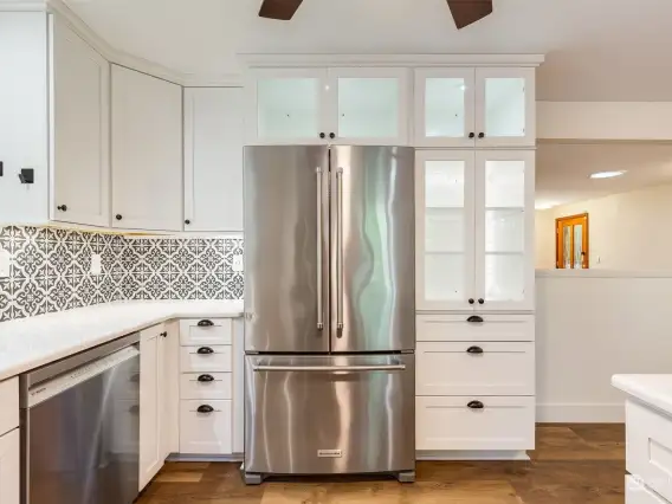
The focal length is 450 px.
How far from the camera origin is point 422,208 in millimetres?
2561

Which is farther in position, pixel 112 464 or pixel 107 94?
pixel 107 94

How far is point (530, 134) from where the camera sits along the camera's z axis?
257 centimetres

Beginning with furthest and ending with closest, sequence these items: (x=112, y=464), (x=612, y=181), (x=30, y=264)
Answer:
1. (x=612, y=181)
2. (x=30, y=264)
3. (x=112, y=464)

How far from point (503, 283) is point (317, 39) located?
1.69 m

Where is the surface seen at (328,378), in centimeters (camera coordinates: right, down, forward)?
(-4, 67, 240)

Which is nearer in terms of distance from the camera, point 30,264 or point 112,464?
point 112,464

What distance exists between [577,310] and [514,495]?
5.22 feet

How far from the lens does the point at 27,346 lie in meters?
1.60

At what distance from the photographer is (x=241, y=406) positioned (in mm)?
2582

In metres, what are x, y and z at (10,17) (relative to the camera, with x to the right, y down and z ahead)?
(-1.45, -1.04, 2.02)

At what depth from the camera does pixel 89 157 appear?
2.31m

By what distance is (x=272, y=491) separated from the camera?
2369 millimetres

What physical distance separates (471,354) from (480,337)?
0.36 ft

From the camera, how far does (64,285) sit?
2539 mm

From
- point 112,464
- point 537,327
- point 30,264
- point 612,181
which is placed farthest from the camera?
point 612,181

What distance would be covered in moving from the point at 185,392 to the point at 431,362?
1404mm

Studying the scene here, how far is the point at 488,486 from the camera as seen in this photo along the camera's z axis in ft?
7.91

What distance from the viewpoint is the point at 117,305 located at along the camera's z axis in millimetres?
2859

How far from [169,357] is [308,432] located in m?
0.86

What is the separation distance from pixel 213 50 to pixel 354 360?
6.11ft

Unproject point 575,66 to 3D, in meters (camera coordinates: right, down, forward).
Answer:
(1.40, -1.08, 2.65)

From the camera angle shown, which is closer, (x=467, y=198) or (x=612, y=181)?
(x=467, y=198)
